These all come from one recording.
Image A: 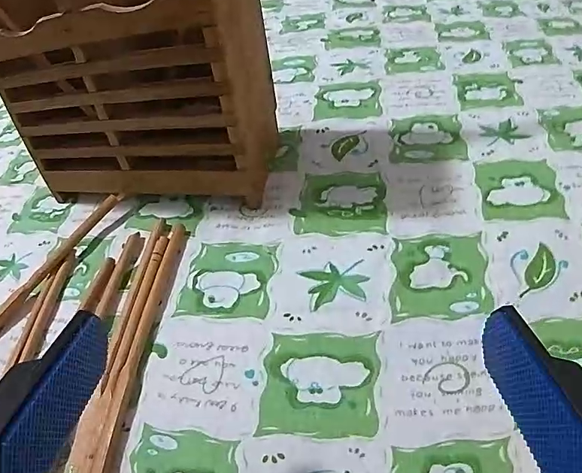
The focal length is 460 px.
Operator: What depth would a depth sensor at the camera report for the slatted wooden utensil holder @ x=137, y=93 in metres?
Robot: 0.198
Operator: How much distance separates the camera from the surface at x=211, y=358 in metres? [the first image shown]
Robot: 0.183
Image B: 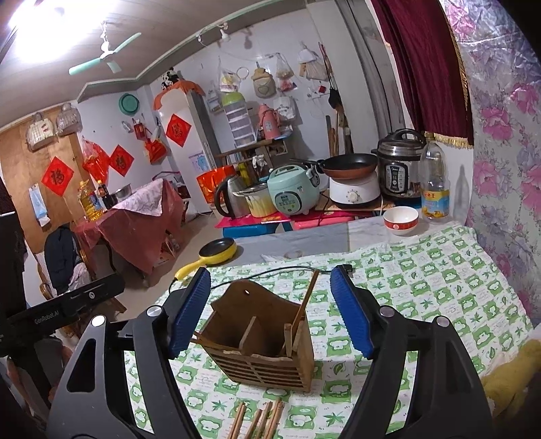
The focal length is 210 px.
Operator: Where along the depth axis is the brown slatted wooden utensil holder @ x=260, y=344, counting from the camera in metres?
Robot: 0.257
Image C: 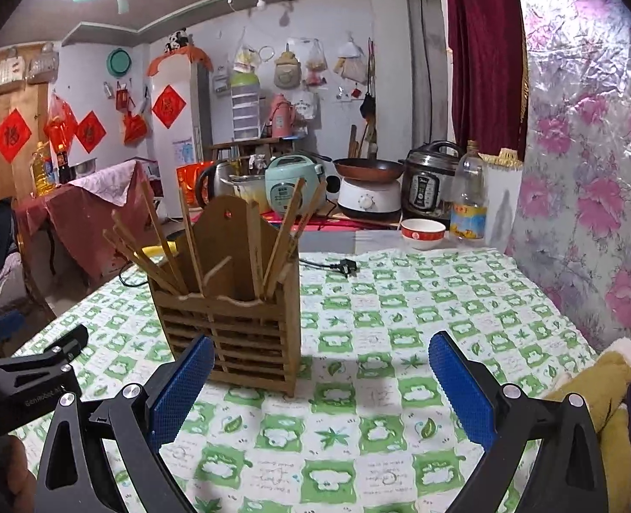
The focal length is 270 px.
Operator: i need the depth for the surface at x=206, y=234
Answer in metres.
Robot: 0.260
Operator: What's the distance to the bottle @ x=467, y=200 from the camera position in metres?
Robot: 0.614
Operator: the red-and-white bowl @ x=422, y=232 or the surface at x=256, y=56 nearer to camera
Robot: red-and-white bowl @ x=422, y=232
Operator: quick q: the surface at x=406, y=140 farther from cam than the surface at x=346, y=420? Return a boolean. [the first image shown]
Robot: True
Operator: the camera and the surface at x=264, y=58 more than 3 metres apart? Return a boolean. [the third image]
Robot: False
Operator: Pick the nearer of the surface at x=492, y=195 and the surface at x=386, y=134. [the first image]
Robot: surface at x=492, y=195
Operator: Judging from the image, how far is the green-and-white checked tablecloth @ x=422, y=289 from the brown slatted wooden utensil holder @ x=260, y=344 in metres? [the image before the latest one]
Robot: 0.346
